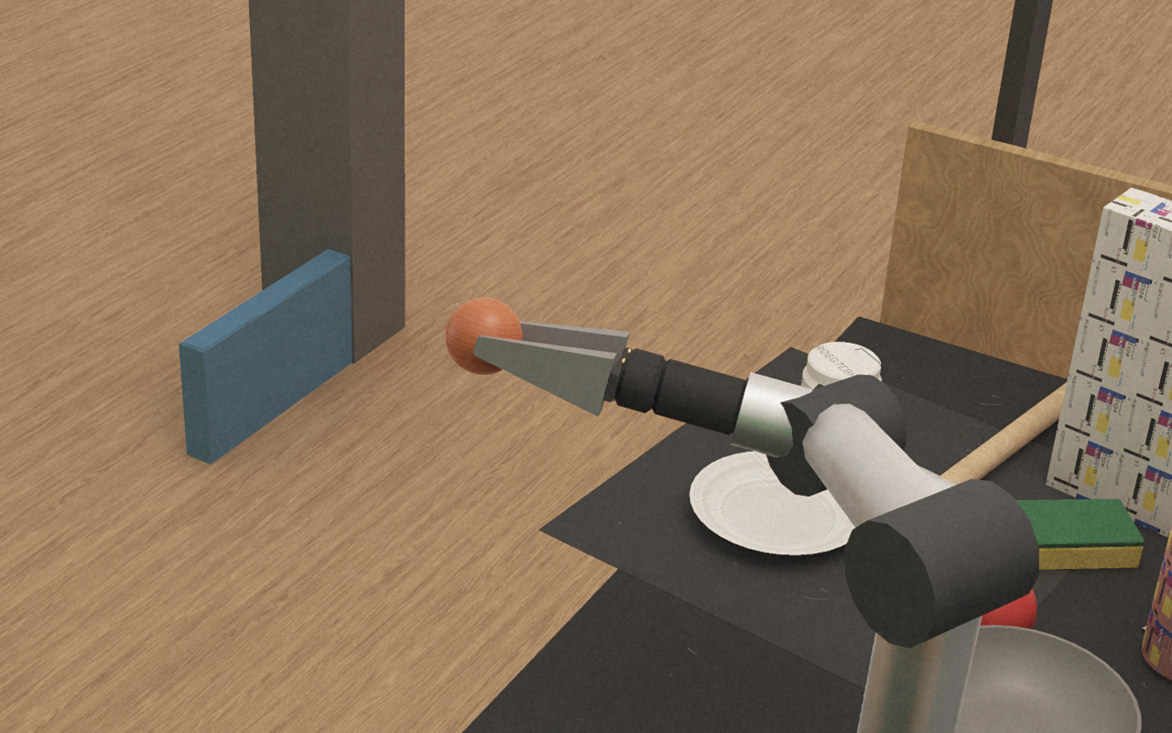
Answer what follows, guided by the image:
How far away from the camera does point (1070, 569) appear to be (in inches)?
65.73

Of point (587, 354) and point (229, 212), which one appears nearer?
point (587, 354)

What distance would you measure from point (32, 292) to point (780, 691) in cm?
257.3

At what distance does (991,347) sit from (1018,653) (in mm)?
645

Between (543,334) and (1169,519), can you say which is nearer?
(543,334)

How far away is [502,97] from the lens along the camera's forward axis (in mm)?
4675

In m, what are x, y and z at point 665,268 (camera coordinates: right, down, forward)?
(0.165, -0.203, 3.936)

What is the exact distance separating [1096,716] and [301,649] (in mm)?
1594

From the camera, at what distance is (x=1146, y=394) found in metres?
1.675

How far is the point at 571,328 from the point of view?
1.415m

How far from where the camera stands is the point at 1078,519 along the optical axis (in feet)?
5.520

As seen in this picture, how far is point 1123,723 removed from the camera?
145.2 cm

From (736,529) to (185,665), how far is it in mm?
1349

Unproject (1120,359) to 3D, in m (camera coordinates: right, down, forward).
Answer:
(0.476, -0.006, 1.679)

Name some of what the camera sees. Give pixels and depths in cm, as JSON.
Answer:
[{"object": "plate", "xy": [765, 508], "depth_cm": 172.0}]

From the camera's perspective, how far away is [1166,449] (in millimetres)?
1683

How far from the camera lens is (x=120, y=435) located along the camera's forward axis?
3.304 metres

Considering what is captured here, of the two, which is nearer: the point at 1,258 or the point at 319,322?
the point at 319,322
